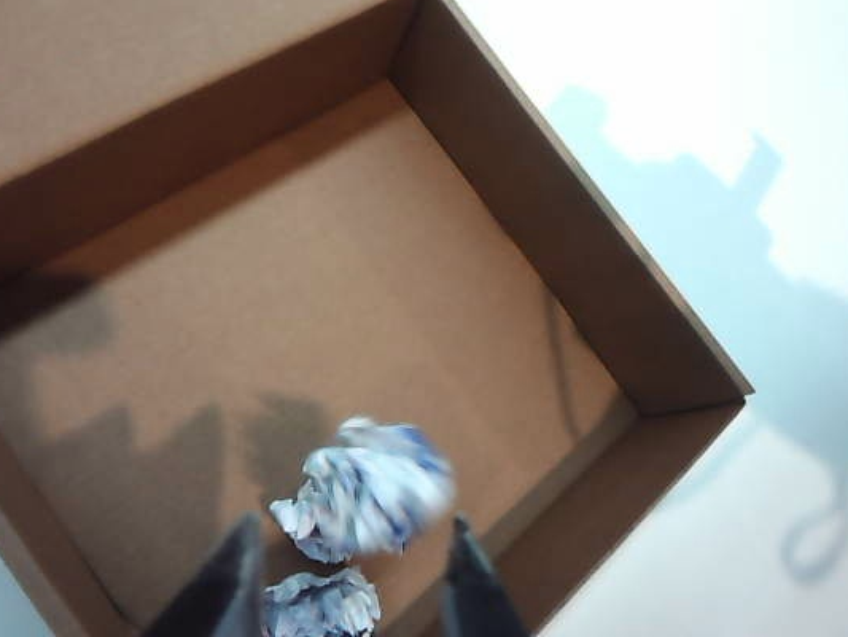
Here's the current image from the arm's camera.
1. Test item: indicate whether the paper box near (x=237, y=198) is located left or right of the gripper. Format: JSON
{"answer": "left"}
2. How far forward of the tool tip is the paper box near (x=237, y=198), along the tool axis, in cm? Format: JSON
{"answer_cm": 18.8}
